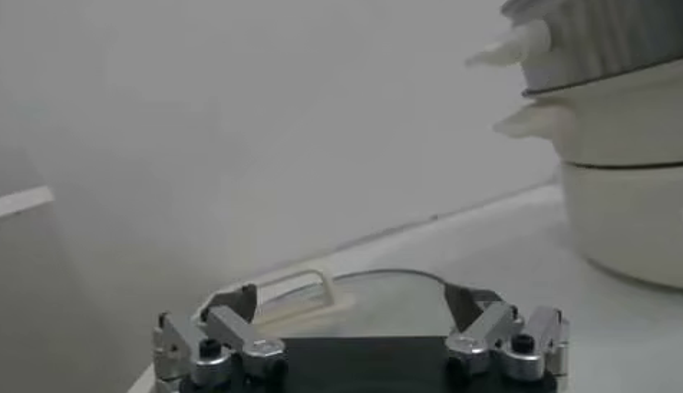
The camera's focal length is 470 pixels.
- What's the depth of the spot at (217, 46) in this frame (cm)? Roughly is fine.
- 67 centimeters
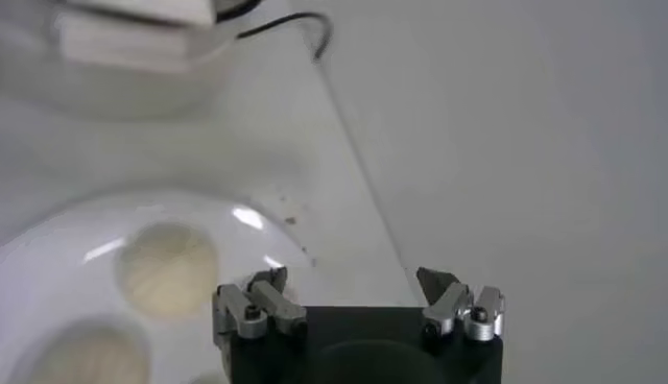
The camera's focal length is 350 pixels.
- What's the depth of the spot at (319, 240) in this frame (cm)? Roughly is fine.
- 44 centimeters
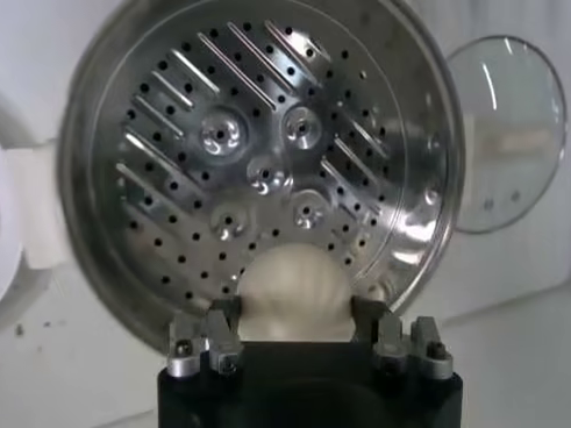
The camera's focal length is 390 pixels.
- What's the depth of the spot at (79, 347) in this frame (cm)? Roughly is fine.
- 46 centimeters
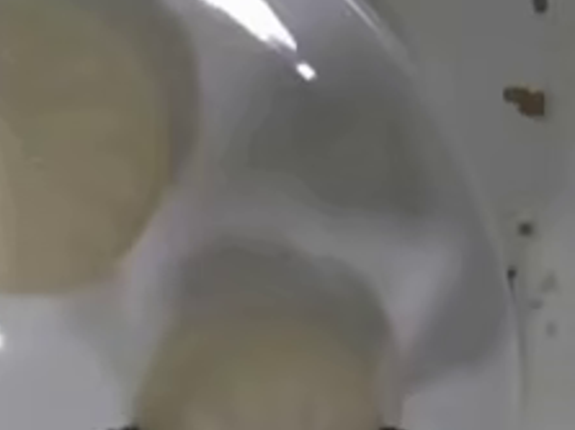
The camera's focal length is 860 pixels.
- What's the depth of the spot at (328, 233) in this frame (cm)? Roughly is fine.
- 25 centimeters
